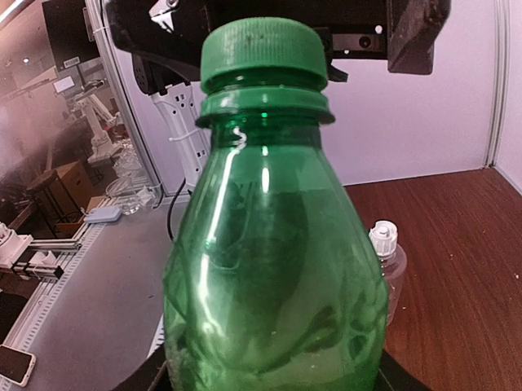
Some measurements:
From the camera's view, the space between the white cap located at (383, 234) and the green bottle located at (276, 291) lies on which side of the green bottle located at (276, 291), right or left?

right

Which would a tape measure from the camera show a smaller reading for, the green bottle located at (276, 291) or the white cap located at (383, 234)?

the green bottle

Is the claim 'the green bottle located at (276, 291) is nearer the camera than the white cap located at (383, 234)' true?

yes

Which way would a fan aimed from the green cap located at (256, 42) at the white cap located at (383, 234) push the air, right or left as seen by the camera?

right

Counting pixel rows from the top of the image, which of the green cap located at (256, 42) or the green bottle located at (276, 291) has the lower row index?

the green cap

